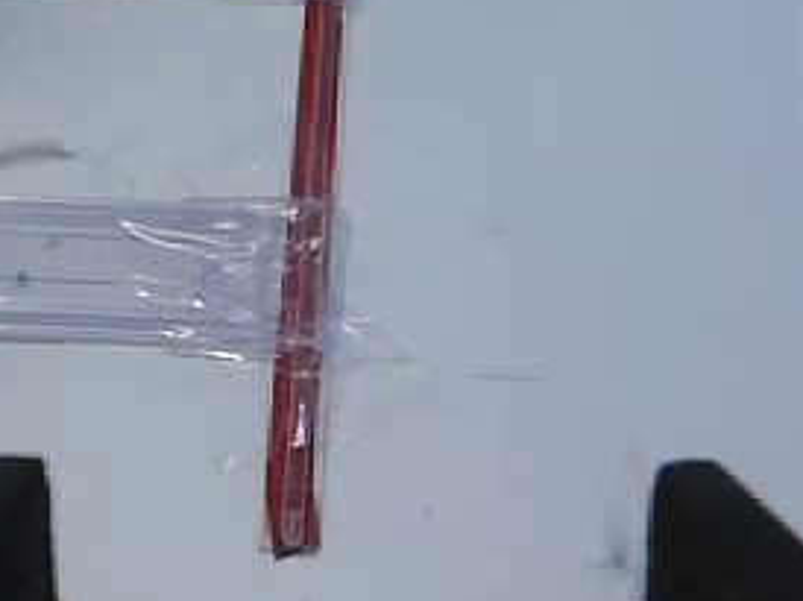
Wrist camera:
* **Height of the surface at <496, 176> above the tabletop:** 0 centimetres
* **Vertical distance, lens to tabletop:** 29 centimetres
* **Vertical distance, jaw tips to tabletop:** 17 centimetres
